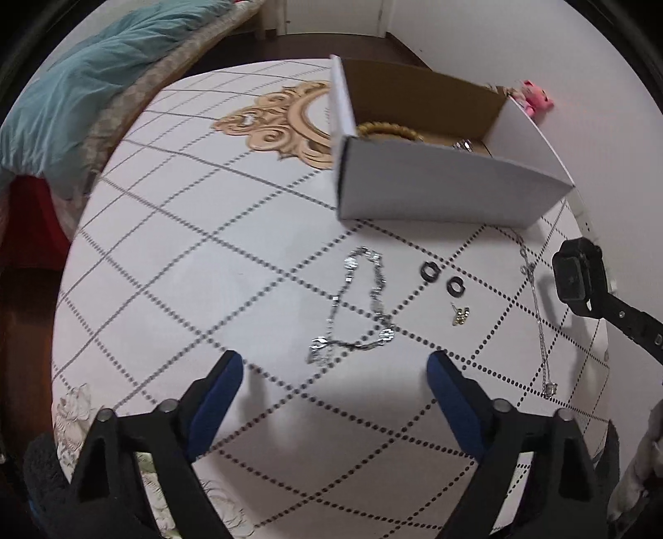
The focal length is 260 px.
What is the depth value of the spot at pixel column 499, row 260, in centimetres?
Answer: ~17.0cm
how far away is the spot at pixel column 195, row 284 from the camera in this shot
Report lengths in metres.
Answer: ~0.148m
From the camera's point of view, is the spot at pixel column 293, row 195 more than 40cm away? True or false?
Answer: false
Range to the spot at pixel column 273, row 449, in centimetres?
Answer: ~11.8cm
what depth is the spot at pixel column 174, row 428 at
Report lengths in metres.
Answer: ~0.057m
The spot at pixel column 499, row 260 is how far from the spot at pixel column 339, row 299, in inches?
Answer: ~5.2in
